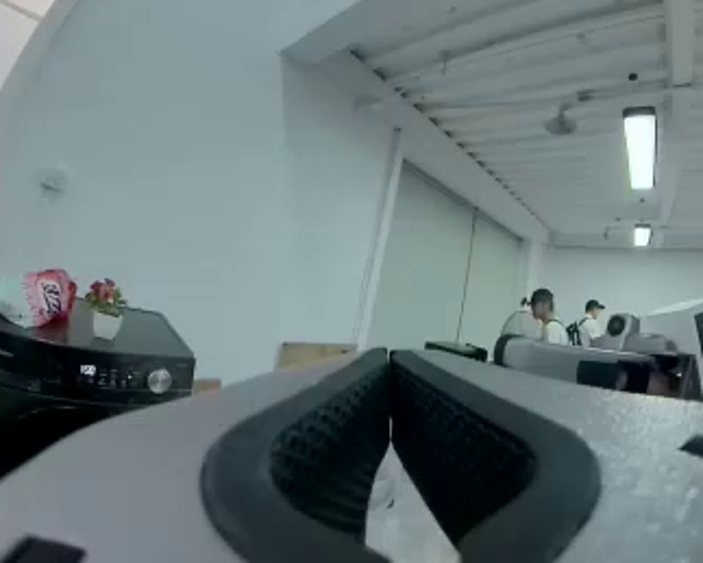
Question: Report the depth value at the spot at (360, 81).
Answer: Approx. 199 cm.

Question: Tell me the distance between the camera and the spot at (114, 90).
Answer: Approx. 115 cm.

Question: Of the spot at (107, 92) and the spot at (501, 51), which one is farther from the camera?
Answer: The spot at (501, 51).

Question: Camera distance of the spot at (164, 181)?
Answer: Approx. 142 cm.

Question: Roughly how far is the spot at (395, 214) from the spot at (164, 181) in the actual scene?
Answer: Approx. 189 cm.

